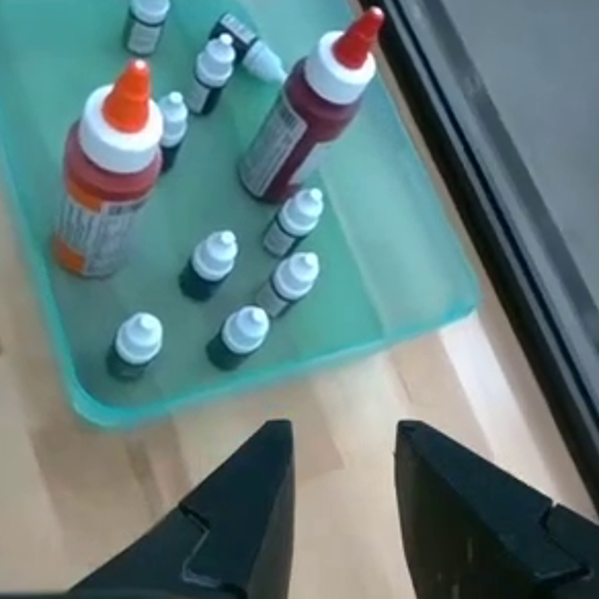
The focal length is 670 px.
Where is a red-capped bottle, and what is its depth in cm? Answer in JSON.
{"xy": [318, 103], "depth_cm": 29.2}
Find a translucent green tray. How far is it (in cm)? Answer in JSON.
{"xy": [40, 25], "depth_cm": 34.2}
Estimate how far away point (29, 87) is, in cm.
32.8
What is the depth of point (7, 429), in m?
0.270
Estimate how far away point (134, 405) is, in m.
0.294
